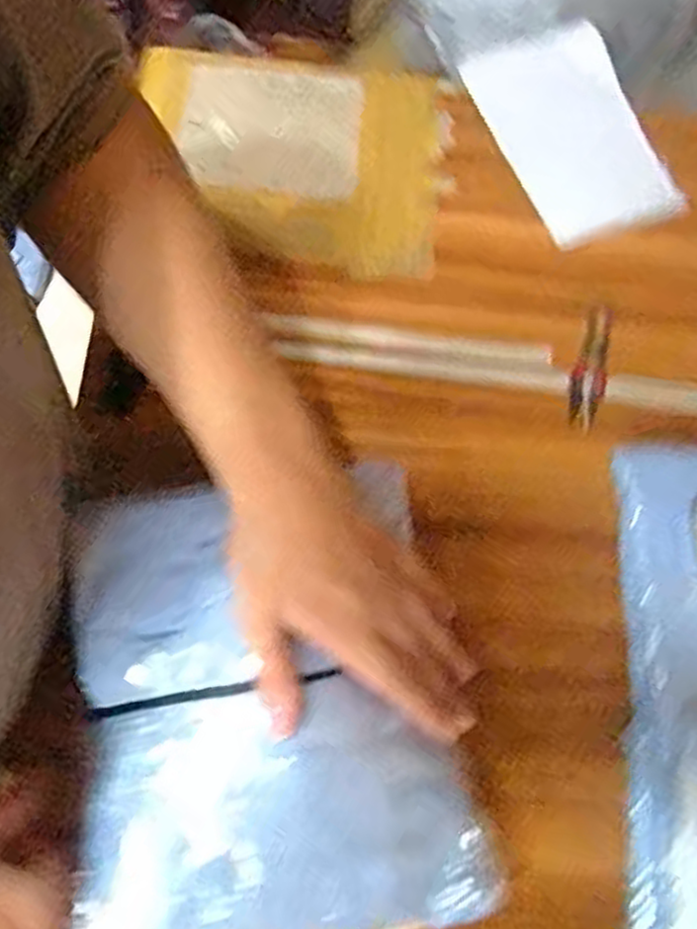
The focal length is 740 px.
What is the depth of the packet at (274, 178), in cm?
63.4
